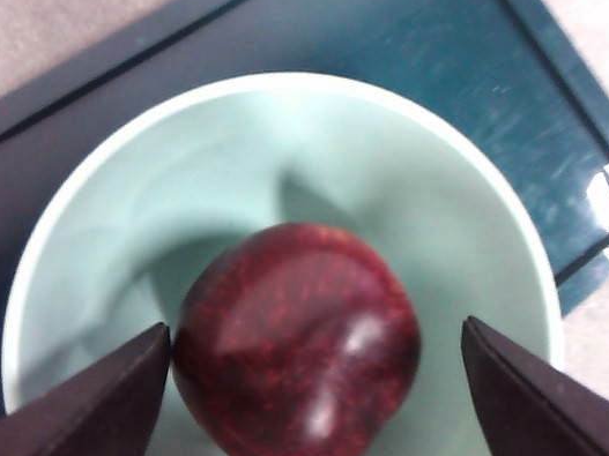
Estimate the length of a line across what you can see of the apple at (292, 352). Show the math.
True span ≈ 5.5 cm
Edges: (211, 434), (384, 262)
Span in pixels = sqrt((384 - 211)^2 + (434 - 262)^2) = 244 px
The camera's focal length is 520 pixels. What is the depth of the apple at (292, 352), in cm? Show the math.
Distance = focal length * true span / span in pixels = 520 * 5.5 / 244 = 11.7 cm
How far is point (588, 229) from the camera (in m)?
0.19
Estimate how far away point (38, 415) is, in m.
0.08
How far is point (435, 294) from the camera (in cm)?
15.2
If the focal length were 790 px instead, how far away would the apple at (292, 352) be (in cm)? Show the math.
Distance = focal length * true span / span in pixels = 790 * 5.5 / 244 = 17.8 cm
